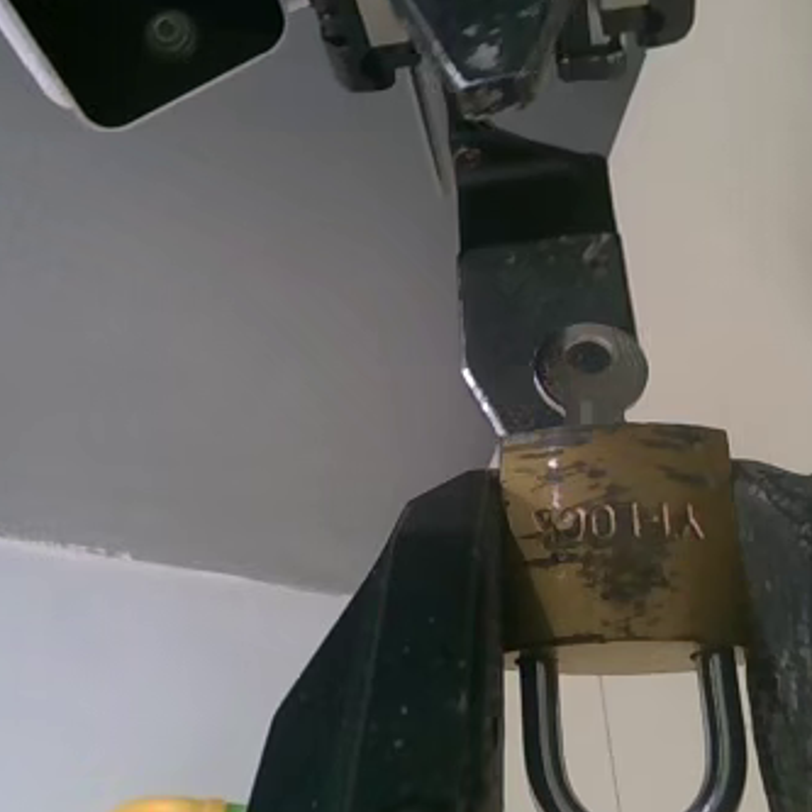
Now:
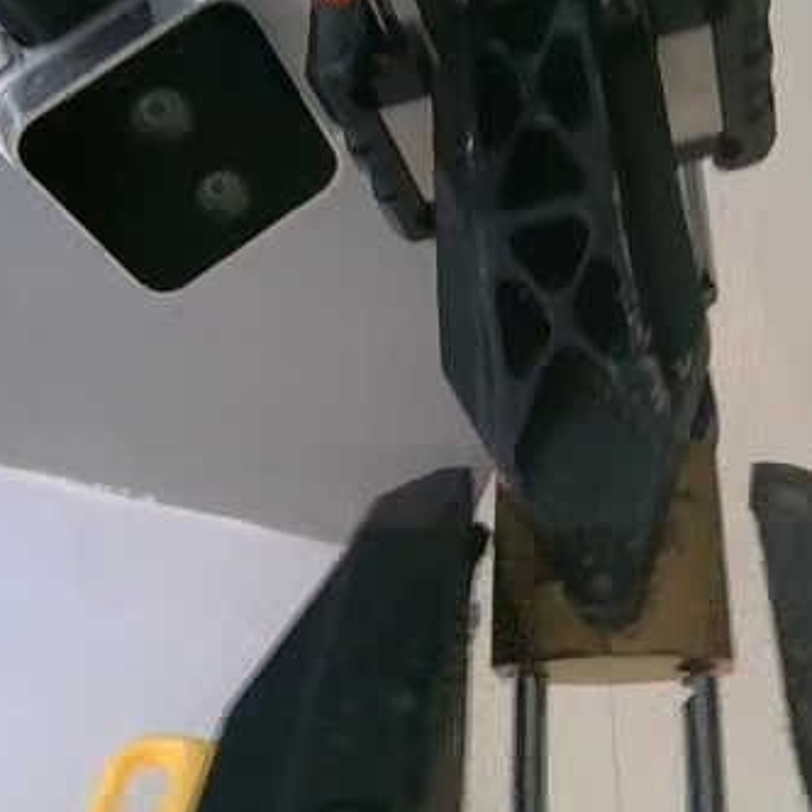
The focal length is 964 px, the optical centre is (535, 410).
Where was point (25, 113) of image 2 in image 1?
moved
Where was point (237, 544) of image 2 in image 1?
[221, 598]
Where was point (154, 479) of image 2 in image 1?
[133, 537]
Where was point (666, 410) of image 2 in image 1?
moved
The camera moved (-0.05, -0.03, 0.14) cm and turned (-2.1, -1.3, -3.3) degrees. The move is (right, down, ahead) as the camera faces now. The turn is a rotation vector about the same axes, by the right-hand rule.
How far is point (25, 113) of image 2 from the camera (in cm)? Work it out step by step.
Match in image 1: it moved, so can't triangulate
Estimated depth ≈ 13.3 cm
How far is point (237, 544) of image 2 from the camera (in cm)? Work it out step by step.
Match in image 1: (221, 598)
Lens distortion: small
With the camera's turn undone = (221, 598) rotated by (2.1, 1.3, 3.3) degrees = (238, 543)
Shift in x = 238 - 237 = 1 px, too small to triangulate
Estimated depth ≈ 82.7 cm
